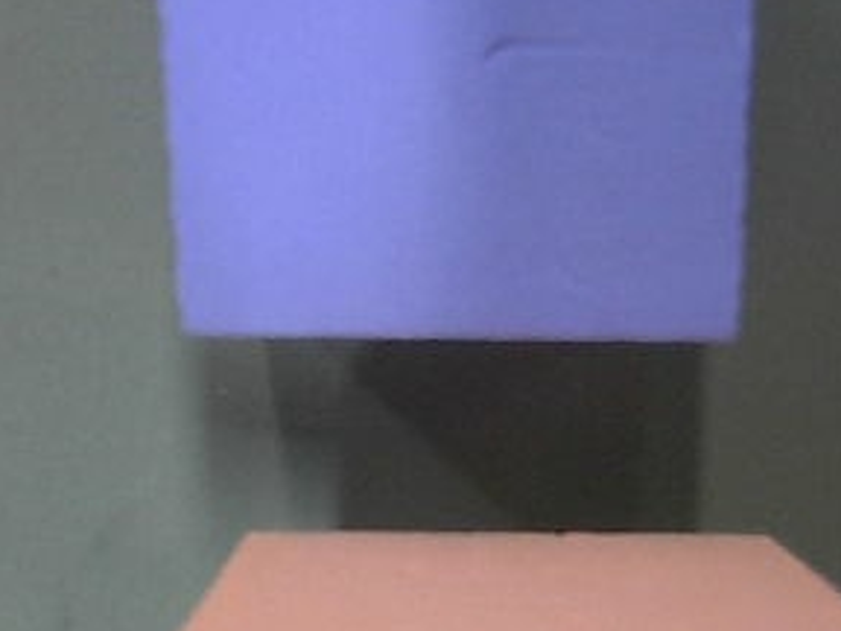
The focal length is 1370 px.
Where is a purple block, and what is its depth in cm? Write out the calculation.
Location: (459, 18)
Edges: (167, 70), (749, 70)
Size in pixels = 749 - 167 = 582 px
Actual size ~ 5.9 cm
Distance from the camera = focal length * actual size / size in pixels = 1370 * 5.9 / 582 = 13.9 cm
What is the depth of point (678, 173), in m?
0.14
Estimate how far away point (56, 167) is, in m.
0.20
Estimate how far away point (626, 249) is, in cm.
14.3
